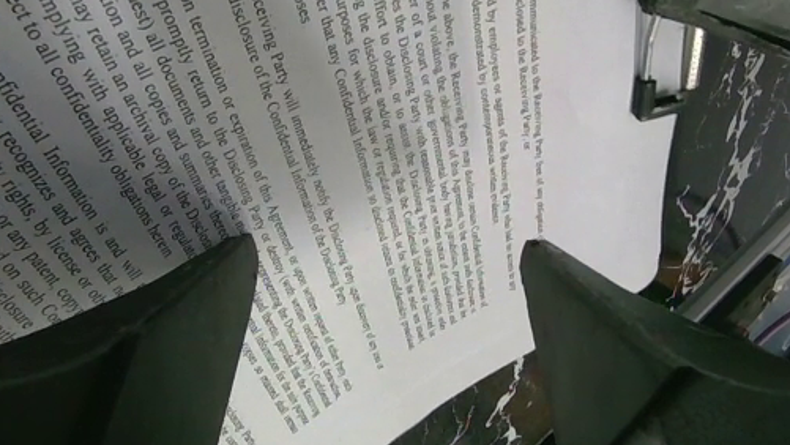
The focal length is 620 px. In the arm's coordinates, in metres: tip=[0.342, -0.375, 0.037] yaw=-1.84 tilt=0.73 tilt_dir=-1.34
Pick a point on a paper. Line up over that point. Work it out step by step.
Paper: at (317, 21)
Going straight down, the gripper lands at: (340, 213)
Error right in the picture ≈ -0.004 m
Error up in the picture ≈ 0.053 m
Picture right, in the arm's axes = (cos(yaw), sin(yaw)) = (cos(-1.84), sin(-1.84)) = (-0.266, -0.964)
Picture up, in the arm's axes = (-sin(yaw), cos(yaw)) = (0.964, -0.266)
Move = error right * picture right + error up * picture up = -0.004 * (-0.266, -0.964) + 0.053 * (0.964, -0.266) = (0.052, -0.010) m
New position = tip + move = (0.342, -0.375) + (0.052, -0.010) = (0.394, -0.385) m
Length of the move = sqrt(0.052^2 + (-0.010)^2) = 0.053 m
Lined up already (within 0.02 m)? 0.053 >= 0.02, so no
